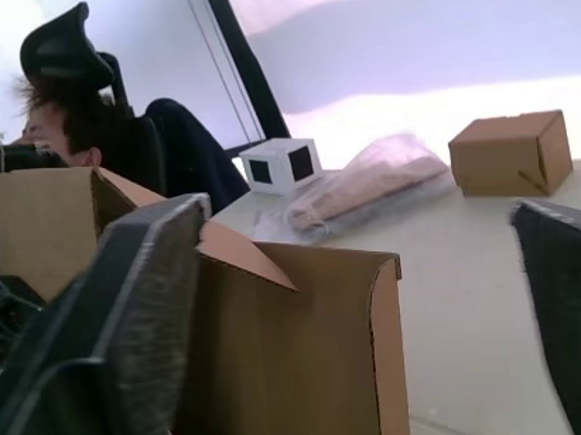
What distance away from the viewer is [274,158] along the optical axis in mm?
846

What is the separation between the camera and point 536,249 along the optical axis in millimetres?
94

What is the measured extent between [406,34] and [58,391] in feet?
2.833

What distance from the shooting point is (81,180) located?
0.167m

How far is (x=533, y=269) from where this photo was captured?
94 mm

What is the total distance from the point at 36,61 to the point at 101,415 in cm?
99.2

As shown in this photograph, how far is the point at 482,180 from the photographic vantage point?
1.953 ft

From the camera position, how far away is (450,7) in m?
0.785

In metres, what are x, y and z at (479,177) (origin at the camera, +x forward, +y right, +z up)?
(0.596, 0.205, 0.044)

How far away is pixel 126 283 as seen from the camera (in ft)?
0.232

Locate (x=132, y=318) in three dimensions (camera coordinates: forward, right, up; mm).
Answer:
(71, -20, -13)

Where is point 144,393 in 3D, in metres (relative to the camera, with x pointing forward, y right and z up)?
(0.075, -0.019, -0.023)

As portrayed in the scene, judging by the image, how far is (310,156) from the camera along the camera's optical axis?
856mm

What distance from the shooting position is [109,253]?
7.6 cm

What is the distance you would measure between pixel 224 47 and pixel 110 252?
1072 millimetres
